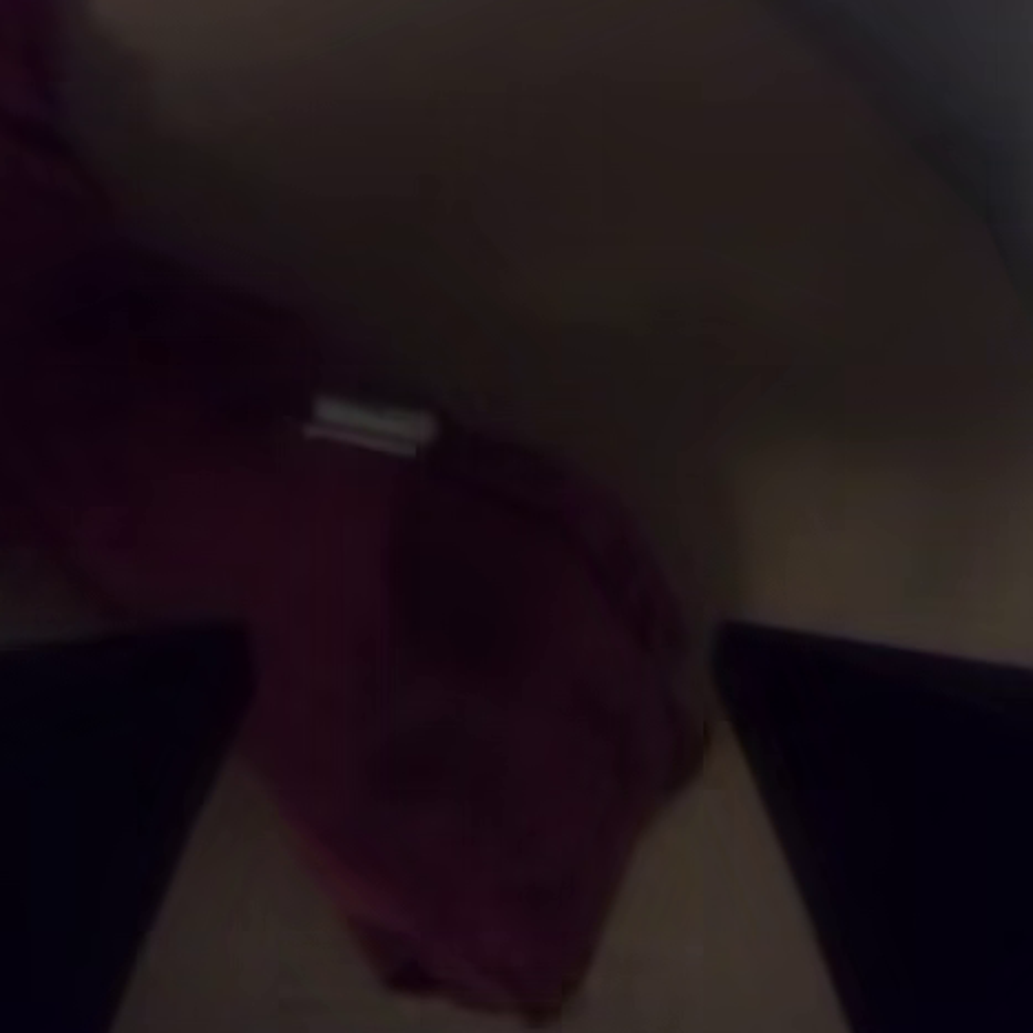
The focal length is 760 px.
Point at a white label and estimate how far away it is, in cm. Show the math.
Position in the image: (374, 423)
Edges: (311, 412), (437, 439)
Size in pixels = sqrt((437 - 311)^2 + (439 - 412)^2) = 129 px
Actual size ≈ 3.7 cm
Depth = focal length * actual size / size in pixels = 760 * 3.7 / 129 = 21.8 cm
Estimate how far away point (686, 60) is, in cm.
31.6
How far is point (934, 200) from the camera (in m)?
0.328
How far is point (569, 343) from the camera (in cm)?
24.8
